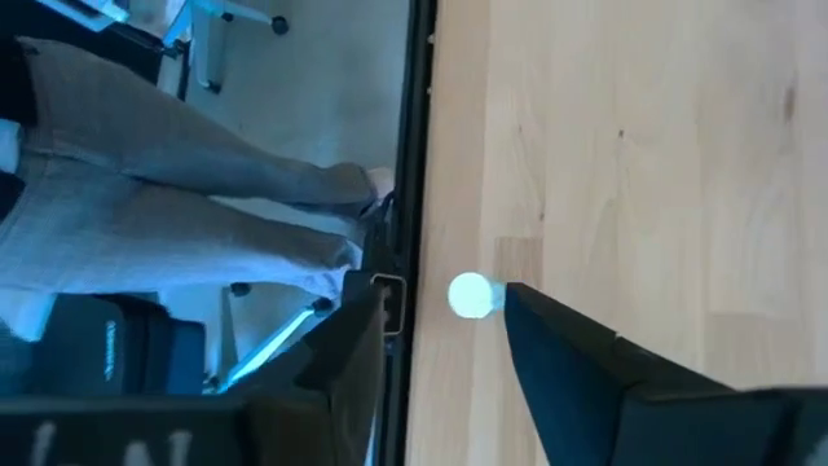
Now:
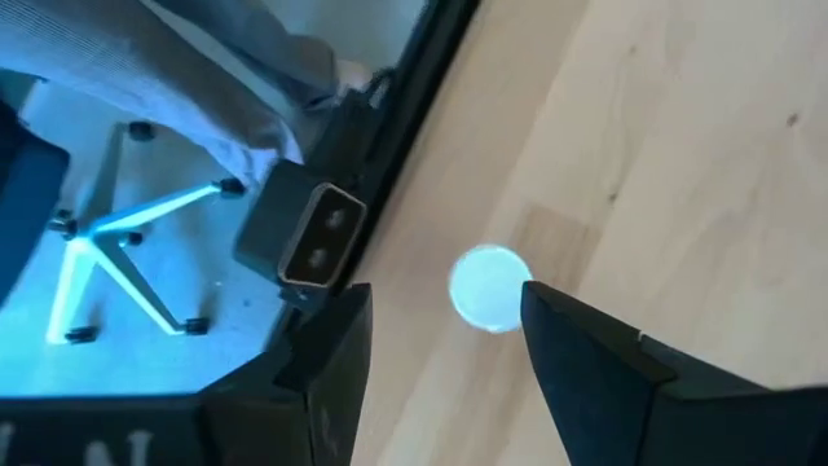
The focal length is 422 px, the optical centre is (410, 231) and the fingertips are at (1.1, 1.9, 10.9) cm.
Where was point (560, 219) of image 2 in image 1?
[517, 240]
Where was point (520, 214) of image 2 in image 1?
[494, 245]
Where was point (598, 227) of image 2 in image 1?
[539, 237]
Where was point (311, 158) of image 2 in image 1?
[363, 263]
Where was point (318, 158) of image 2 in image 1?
[368, 262]
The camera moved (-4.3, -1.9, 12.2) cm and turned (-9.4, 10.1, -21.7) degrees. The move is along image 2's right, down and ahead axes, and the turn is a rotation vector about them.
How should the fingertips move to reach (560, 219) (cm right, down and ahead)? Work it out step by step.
Match in image 1: (517, 240)
Lens distortion: small
Without the rotation = (517, 240) rotated by (9.4, -10.1, 21.7) degrees = (445, 197)
Shift in x = 445 - 560 = -115 px
Pixels from centre = 445 - 410 = 35 px
Depth = (focal length · move right - pixels from centre · move ahead) / shift = (422 · (-4.3) - 35 · 12.2) / (-115) = (-1814.6 - 427) / (-115) = -2241.6 / (-115) = 19.5 cm
Right of the camera = (x - centre x) · depth / focal length = (560 - 410) · 19.5 / 422 = 6.9 cm
Down from the camera = (y - centre y) · depth / focal length = (219 - 231) · 19.5 / 422 = -0.6 cm
Offset = (right, down, depth) - fingertips = (6.9, -0.6, 19.5) - (1.1, 1.9, 10.9) = (5.8, -2.5, 8.6) cm
Would closing now pinch that exact spot? no
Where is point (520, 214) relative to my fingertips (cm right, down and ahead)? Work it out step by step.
Match in image 1: (494, 245)
Lens distortion: small
Without the rotation = (494, 245) rotated by (9.4, -10.1, 21.7) degrees = (422, 193)
Shift in x = 422 - 520 = -98 px
Pixels from centre = 422 - 410 = 12 px
Depth = (focal length · move right - pixels from centre · move ahead) / shift = (422 · (-4.3) - 12 · 12.2) / (-98) = (-1814.6 - 146.4) / (-98) = -1961 / (-98) = 20.0 cm
Right of the camera = (x - centre x) · depth / focal length = (520 - 410) · 20.0 / 422 = 5.2 cm
Down from the camera = (y - centre y) · depth / focal length = (214 - 231) · 20.0 / 422 = -0.8 cm
Offset = (right, down, depth) - fingertips = (5.2, -0.8, 20.0) - (1.1, 1.9, 10.9) = (4.1, -2.7, 9.1) cm
Would closing now pinch that exact spot? no
